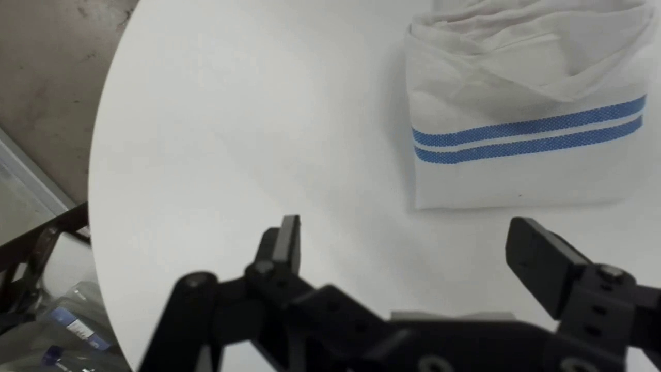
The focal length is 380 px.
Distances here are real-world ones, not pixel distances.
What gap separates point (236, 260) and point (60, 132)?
1295mm

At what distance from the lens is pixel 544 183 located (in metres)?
0.311

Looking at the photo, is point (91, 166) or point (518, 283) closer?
point (518, 283)

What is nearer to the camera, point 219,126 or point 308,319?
point 308,319

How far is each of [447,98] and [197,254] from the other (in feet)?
1.034

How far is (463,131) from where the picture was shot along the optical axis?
0.298 metres

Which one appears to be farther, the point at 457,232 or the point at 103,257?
the point at 103,257

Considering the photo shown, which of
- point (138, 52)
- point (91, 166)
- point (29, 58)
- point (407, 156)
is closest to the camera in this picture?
point (407, 156)

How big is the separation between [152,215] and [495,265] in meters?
0.364

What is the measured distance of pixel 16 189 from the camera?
1.328m

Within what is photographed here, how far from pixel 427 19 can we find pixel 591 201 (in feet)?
0.651

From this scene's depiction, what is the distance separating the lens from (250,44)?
34.5 cm

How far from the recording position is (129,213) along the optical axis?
17.28 inches

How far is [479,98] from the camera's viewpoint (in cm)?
29.0

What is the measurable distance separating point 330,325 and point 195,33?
0.345m

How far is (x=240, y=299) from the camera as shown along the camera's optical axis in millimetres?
109

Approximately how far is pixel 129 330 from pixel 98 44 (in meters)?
1.089

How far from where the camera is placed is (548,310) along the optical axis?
13.5 cm

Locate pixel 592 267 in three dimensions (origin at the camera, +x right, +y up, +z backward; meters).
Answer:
(0.081, -0.025, -0.119)

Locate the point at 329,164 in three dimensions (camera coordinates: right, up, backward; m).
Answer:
(-0.002, 0.022, -0.358)

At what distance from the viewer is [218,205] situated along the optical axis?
1.325 ft

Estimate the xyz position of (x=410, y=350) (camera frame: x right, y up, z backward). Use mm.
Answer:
(16, -33, -76)

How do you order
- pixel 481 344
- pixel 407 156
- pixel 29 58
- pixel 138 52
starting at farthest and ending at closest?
pixel 29 58, pixel 138 52, pixel 407 156, pixel 481 344
